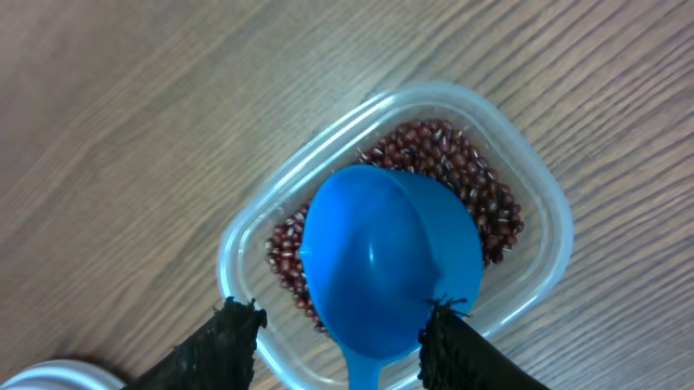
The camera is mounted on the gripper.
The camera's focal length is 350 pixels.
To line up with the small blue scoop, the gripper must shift right.
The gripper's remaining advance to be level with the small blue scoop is nine centimetres.
